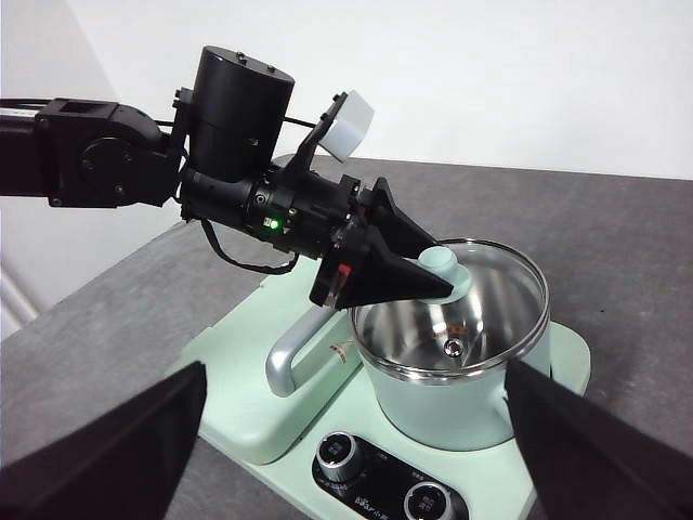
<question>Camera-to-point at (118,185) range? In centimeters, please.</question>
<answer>31.1 cm</answer>
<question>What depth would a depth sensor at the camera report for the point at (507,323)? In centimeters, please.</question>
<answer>39.9 cm</answer>
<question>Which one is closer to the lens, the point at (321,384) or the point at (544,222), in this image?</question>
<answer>the point at (321,384)</answer>
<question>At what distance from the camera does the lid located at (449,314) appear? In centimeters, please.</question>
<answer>41.5 cm</answer>
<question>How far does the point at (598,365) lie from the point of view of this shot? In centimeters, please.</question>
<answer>47.1 cm</answer>
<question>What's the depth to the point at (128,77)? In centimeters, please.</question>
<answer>136.5 cm</answer>
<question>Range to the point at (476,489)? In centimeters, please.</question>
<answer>35.3 cm</answer>
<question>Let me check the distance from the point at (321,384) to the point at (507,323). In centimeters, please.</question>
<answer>17.0 cm</answer>
